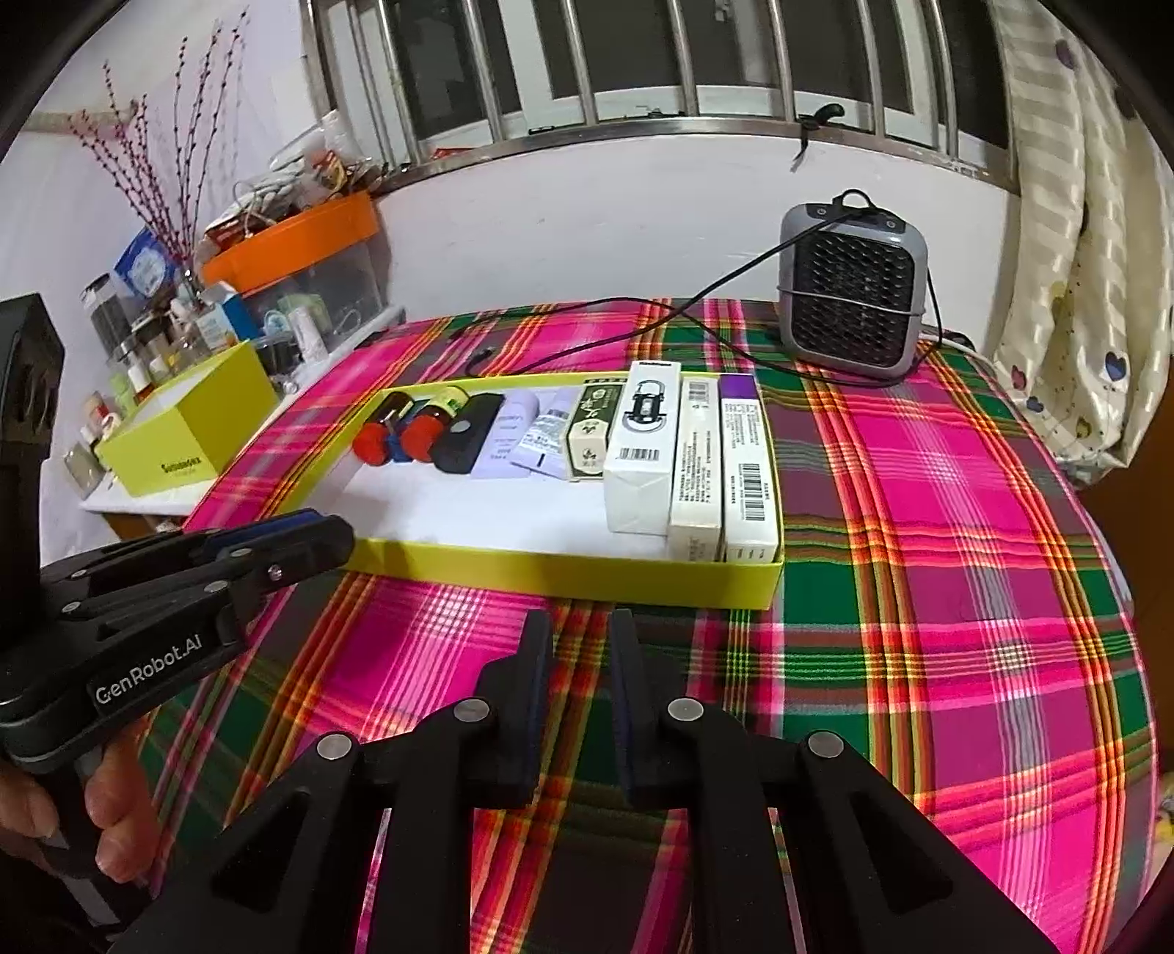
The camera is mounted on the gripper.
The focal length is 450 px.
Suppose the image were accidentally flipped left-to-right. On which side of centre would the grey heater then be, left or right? Left
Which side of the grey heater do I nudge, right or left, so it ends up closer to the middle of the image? Right
